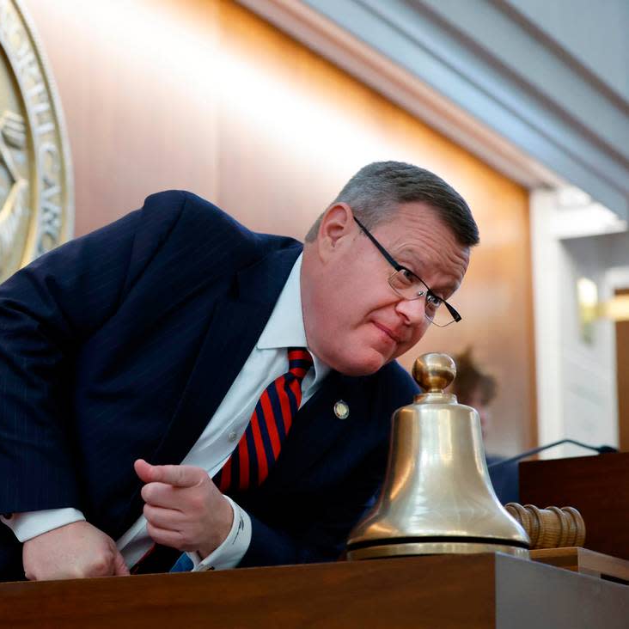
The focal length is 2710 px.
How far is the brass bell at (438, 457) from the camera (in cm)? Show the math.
Edges: (438, 353), (438, 553)
Actual size across the line of sight ≈ 20.5 cm
Apparent size = 553 - 353 = 200 px
Distance = focal length × actual size / apparent size = 2710 × 20.5 / 200 = 277.8 cm
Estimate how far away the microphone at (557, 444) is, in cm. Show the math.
Edges: (487, 464), (617, 448)
Actual size across the line of sight ≈ 17.7 cm
Apparent size = √((617 - 487)² + (464 - 448)²) = 131 px
Distance = focal length × actual size / apparent size = 2710 × 17.7 / 131 = 366.2 cm
